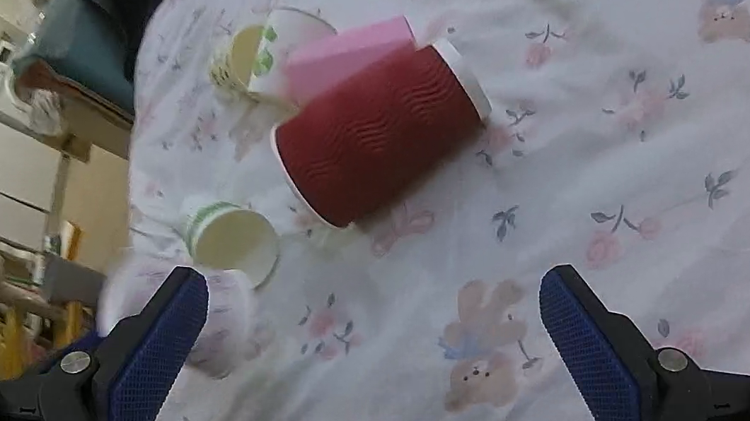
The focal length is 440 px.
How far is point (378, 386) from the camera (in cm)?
24.8
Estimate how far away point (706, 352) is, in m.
0.15
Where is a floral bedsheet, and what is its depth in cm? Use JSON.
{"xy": [718, 128], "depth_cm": 18.7}
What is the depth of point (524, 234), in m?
0.24
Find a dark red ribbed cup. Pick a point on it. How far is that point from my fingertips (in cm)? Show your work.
Where the fingertips would meet: pixel (376, 271), depth ≈ 12.9 cm
Dark red ribbed cup: pixel (376, 131), depth ≈ 26.0 cm
Forward = object depth − fingertip depth = 26.0 − 12.9 = 13.1 cm
Right of the fingertips ≈ 0.1 cm
Down from the fingertips ≈ -4.8 cm
Straight-line distance = √(forward² + right² + down²) = √(13.1² + 0.1² + (-4.8)²) = 14.0 cm
